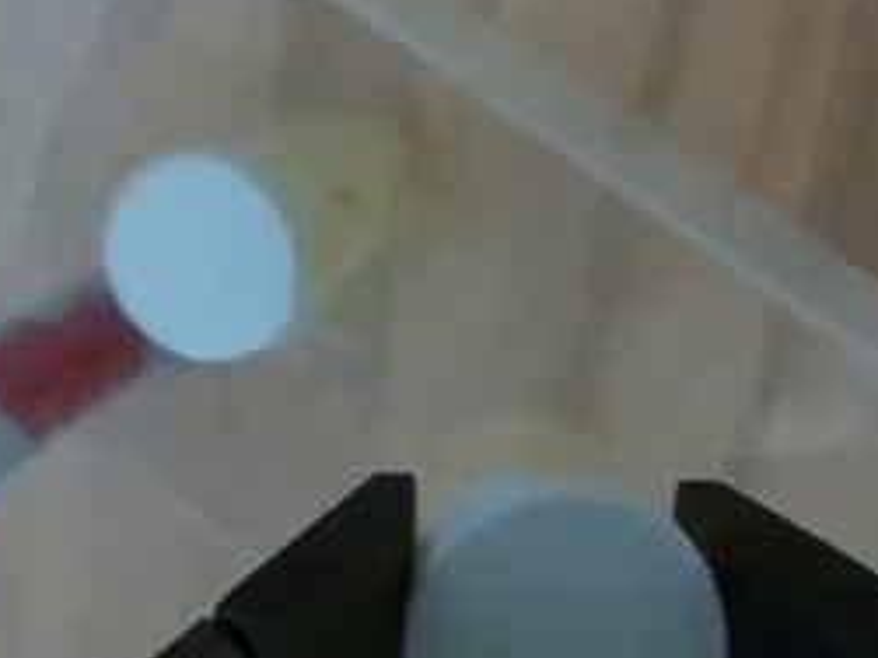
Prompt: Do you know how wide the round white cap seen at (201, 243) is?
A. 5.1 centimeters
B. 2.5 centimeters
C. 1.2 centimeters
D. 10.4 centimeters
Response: B.

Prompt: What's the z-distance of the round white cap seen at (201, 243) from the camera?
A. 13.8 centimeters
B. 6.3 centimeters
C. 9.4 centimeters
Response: A.

